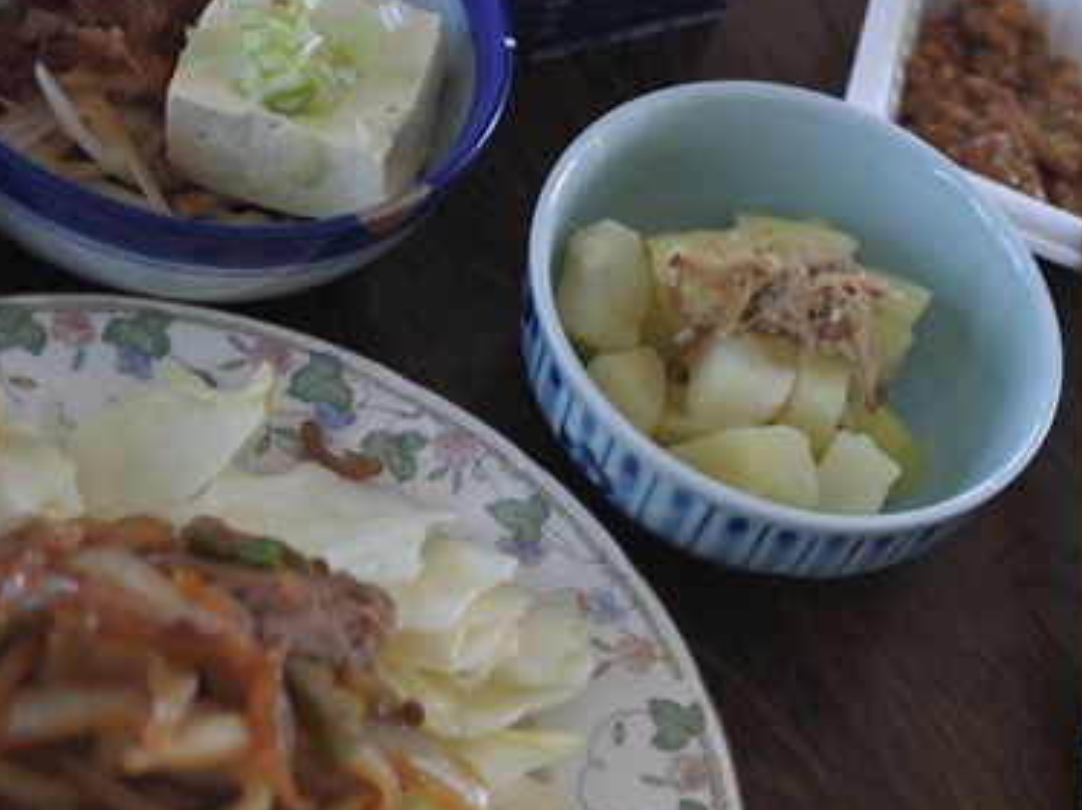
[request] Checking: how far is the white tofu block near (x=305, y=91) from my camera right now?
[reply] 58 centimetres or so.
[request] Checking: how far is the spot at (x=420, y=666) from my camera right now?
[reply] 54 centimetres or so.
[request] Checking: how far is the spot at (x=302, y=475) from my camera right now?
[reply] 55 centimetres or so.
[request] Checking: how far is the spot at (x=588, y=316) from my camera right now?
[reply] 60 centimetres or so.
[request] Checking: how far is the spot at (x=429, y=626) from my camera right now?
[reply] 54 centimetres or so.
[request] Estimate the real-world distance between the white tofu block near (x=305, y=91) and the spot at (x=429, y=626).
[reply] Roughly 11 centimetres in a straight line.
